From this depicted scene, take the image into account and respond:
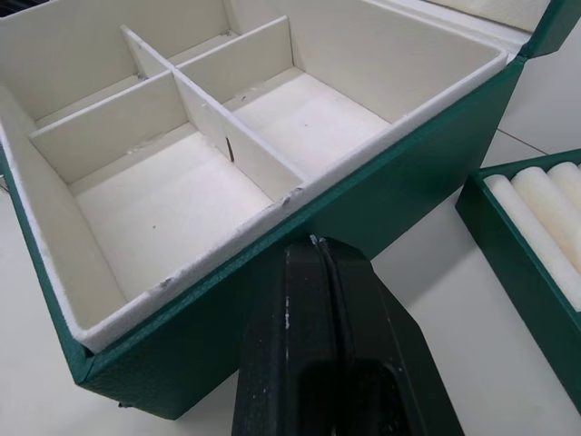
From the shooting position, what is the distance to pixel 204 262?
0.274 ft

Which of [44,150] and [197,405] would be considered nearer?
[197,405]

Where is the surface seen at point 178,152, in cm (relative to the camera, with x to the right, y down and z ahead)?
(-6.2, -3.6, 19.7)

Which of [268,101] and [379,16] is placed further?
[268,101]

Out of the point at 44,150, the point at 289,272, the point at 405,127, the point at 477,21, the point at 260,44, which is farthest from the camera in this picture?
the point at 260,44

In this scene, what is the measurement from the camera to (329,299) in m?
0.065

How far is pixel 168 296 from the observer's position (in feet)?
0.269

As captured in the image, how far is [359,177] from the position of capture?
10.1 centimetres

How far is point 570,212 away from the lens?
5.17 inches

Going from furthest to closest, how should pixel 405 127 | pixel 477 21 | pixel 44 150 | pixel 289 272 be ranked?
pixel 44 150, pixel 477 21, pixel 405 127, pixel 289 272

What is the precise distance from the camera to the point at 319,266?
0.243 ft

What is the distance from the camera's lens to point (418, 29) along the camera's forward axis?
0.480 ft

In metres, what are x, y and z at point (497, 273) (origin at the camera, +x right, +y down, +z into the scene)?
(0.081, 0.022, 0.138)

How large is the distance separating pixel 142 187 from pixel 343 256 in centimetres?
14.1

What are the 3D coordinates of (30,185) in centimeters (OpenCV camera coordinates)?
(-8.9, -1.1, 12.1)

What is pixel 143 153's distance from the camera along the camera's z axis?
200 mm

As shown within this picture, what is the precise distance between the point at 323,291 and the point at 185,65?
166 millimetres

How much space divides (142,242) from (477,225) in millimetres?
148

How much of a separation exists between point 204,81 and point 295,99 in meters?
0.053

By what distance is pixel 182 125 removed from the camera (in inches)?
8.16

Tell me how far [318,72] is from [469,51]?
0.326ft

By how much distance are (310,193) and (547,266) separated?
0.089 meters

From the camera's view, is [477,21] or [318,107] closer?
[477,21]
